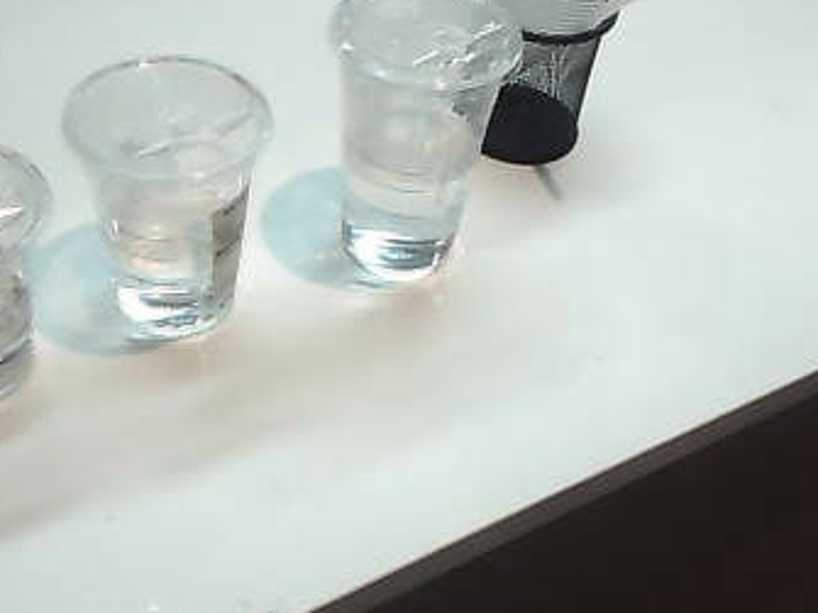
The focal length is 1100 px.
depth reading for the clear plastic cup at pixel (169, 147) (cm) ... 50.3
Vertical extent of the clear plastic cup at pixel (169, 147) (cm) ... 12.8
